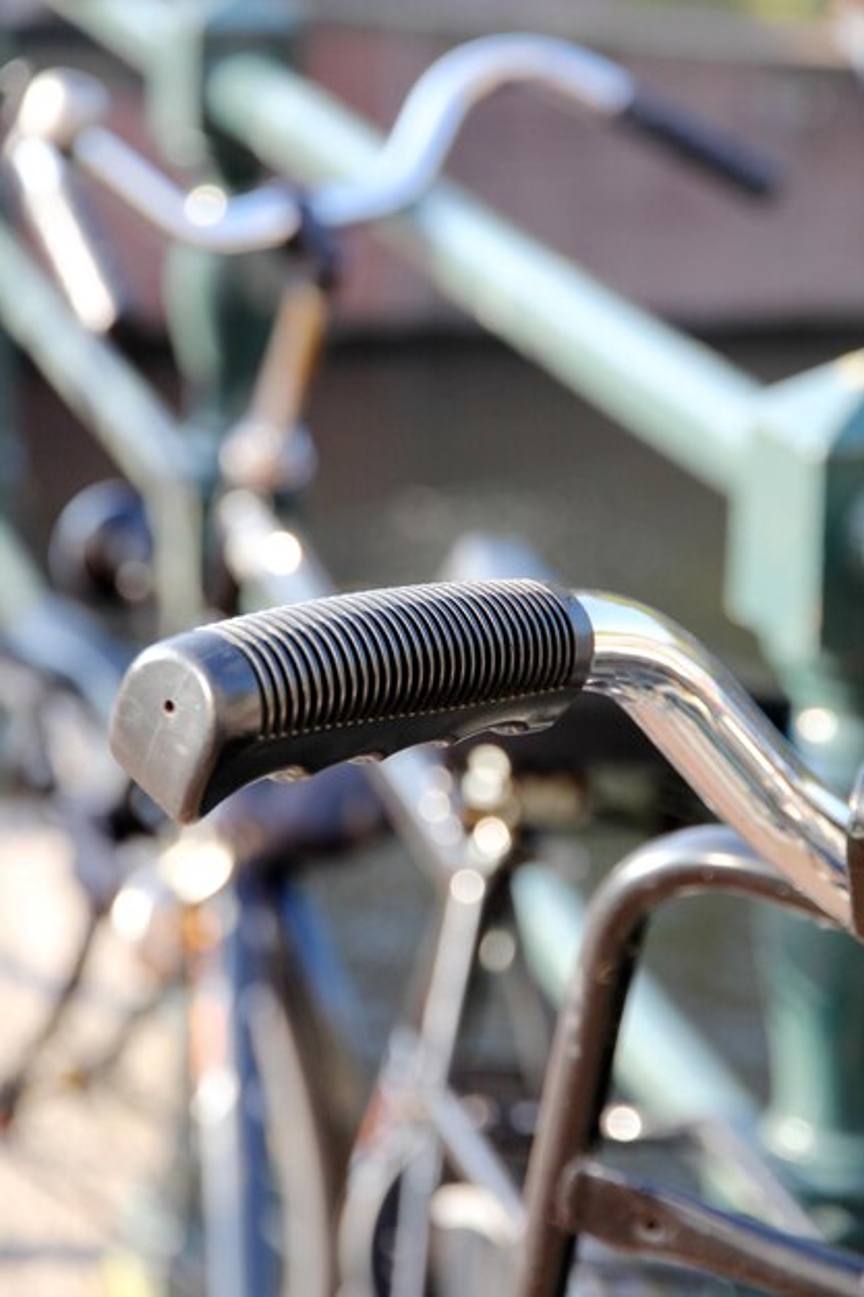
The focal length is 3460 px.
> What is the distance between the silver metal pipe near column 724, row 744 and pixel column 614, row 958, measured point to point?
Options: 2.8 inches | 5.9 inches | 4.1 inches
4.1 inches
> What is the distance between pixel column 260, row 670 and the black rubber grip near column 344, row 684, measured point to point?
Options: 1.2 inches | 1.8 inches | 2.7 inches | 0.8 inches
0.8 inches
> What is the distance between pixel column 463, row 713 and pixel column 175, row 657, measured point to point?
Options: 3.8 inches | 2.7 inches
2.7 inches
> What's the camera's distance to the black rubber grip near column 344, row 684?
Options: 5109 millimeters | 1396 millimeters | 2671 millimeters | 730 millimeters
730 millimeters
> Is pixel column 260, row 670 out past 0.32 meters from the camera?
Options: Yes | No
Yes
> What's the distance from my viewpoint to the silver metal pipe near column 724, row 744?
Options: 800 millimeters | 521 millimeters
800 millimeters
